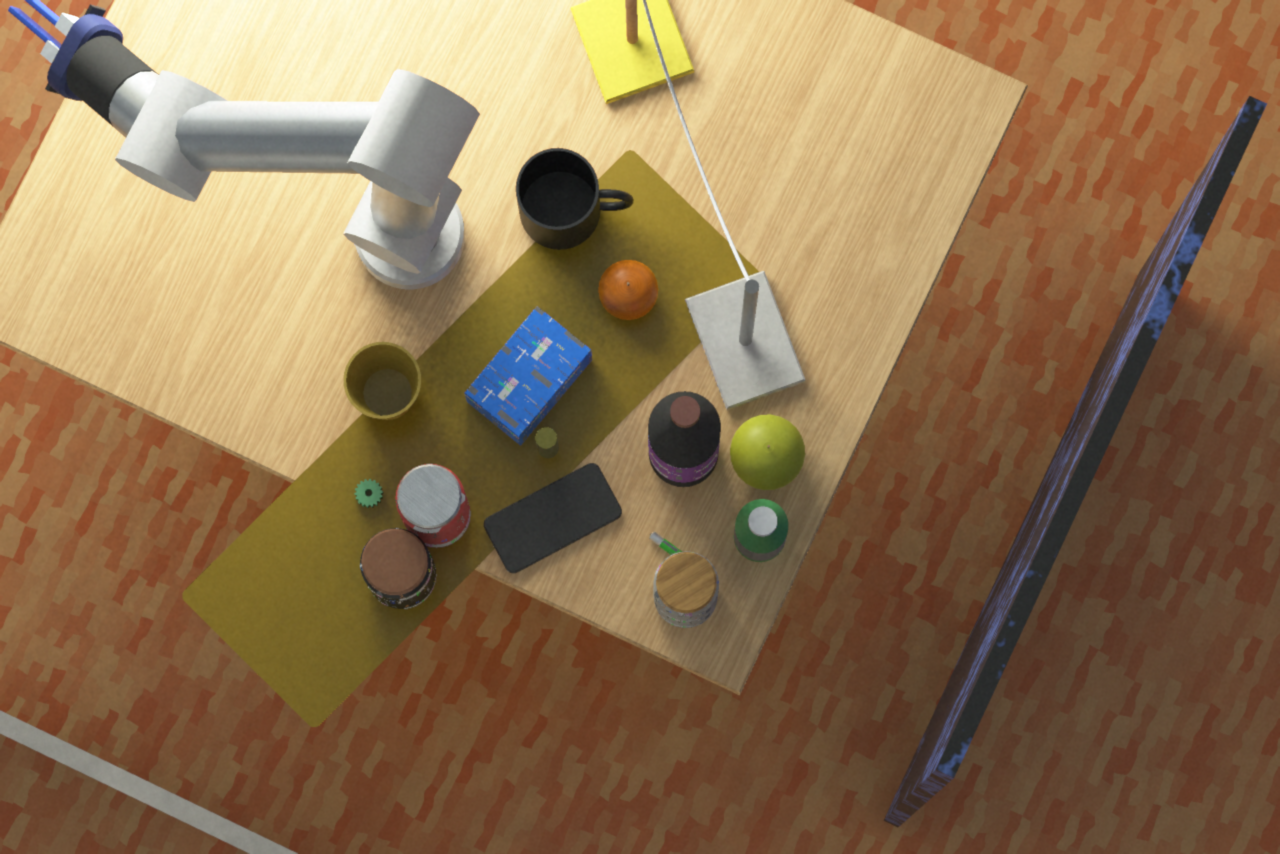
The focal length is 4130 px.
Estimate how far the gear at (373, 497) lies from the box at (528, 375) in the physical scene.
0.22m
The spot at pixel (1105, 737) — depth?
5.10m
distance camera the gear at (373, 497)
4.45m
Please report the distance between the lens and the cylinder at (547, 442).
4.40m
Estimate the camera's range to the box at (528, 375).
4.42m
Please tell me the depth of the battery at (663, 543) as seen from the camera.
4.44m
